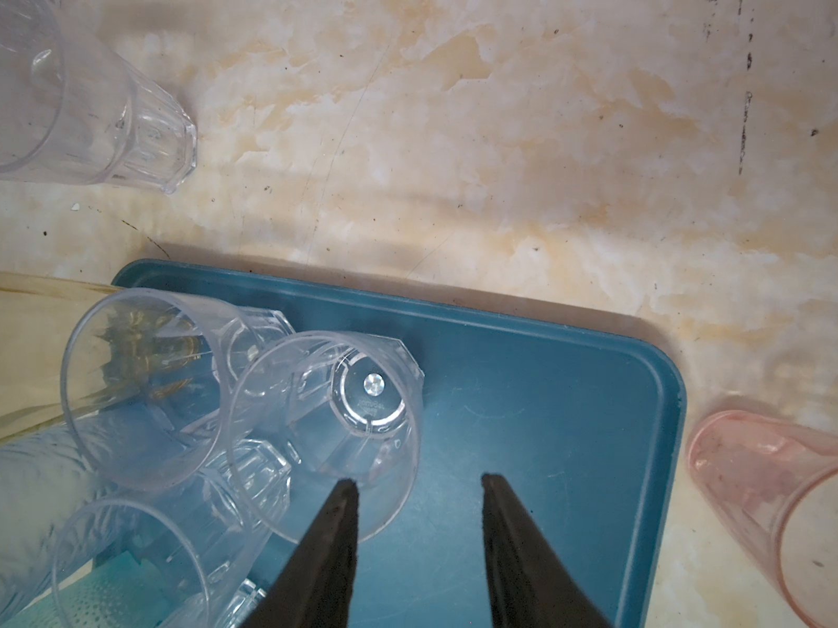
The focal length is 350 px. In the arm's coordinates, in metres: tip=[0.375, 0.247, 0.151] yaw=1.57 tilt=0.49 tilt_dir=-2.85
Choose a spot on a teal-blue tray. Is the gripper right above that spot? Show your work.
Teal-blue tray: at (554, 406)
Going straight down, the gripper lands at: (448, 395)
Offset right in the image ≈ 0.066 m
Offset up in the image ≈ -0.004 m
Image right, in the arm's axes = (cos(yaw), sin(yaw)) = (cos(1.57), sin(1.57)) = (0.001, 1.000)
Image up, in the arm's axes = (-sin(yaw), cos(yaw)) = (-1.000, 0.001)
Move = offset right × image right + offset up × image up = 0.066 × (0.001, 1.000) + (-0.004) × (-1.000, 0.001) = (0.004, 0.066) m
Target = tip + move = (0.375, 0.247) + (0.004, 0.066) = (0.379, 0.313) m
Distance to move = √(0.004² + 0.066²) = 0.066 m
Lined up (within 0.02 m)? 0.066 ≥ 0.02, so no
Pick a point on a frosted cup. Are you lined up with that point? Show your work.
Frosted cup: at (802, 522)
Going straight down, the gripper lands at: (448, 395)
Offset right in the image ≈ 0.207 m
Offset up in the image ≈ -0.063 m
Image right, in the arm's axes = (cos(yaw), sin(yaw)) = (cos(1.57), sin(1.57)) = (0.001, 1.000)
Image up, in the arm's axes = (-sin(yaw), cos(yaw)) = (-1.000, 0.001)
Move = offset right × image right + offset up × image up = 0.207 × (0.001, 1.000) + (-0.063) × (-1.000, 0.001) = (0.063, 0.207) m
Target = tip + move = (0.375, 0.247) + (0.063, 0.207) = (0.438, 0.454) m
Distance to move = √(0.063² + 0.207²) = 0.216 m
Lined up (within 0.02 m)? 0.216 ≥ 0.02, so no
